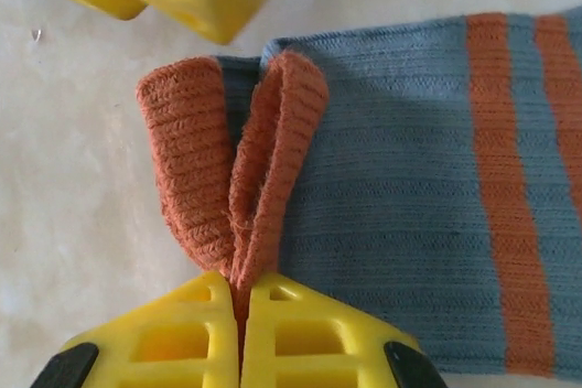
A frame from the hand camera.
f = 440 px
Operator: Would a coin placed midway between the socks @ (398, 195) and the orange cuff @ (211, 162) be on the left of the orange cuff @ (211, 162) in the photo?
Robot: no
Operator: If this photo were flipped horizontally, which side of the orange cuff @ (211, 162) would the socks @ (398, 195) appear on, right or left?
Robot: left
